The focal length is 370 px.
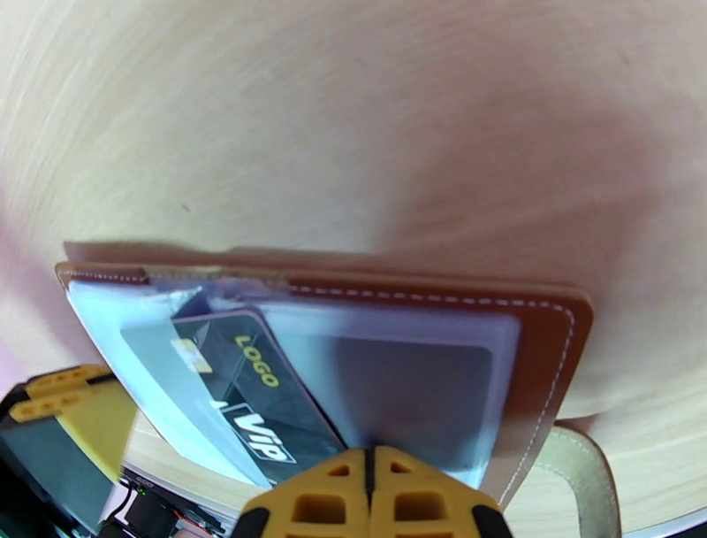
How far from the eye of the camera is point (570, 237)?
0.053m

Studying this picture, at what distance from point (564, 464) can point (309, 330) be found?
7.7cm

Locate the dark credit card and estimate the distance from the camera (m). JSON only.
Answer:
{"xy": [231, 388], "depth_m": 0.088}

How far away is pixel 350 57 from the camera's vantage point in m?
0.047

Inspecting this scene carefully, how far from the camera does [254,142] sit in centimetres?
6.0

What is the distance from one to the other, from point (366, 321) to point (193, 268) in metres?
0.045

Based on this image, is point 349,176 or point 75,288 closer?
point 349,176

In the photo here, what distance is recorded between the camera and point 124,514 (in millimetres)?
301

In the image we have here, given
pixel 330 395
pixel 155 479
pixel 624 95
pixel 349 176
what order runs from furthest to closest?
1. pixel 155 479
2. pixel 330 395
3. pixel 349 176
4. pixel 624 95

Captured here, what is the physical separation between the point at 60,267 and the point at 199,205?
0.308 ft

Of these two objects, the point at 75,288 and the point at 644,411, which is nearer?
the point at 644,411

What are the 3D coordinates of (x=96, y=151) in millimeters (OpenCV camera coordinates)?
(-69, -32, 71)

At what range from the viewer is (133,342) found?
9.5 cm

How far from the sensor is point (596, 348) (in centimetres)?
6.3

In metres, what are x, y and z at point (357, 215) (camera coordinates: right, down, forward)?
(-0.001, -0.010, 0.063)

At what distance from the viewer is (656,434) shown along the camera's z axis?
0.235 ft

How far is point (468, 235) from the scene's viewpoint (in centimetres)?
5.9

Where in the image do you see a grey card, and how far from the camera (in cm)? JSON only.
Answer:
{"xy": [410, 384], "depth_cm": 7.2}

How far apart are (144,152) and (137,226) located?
0.88 inches
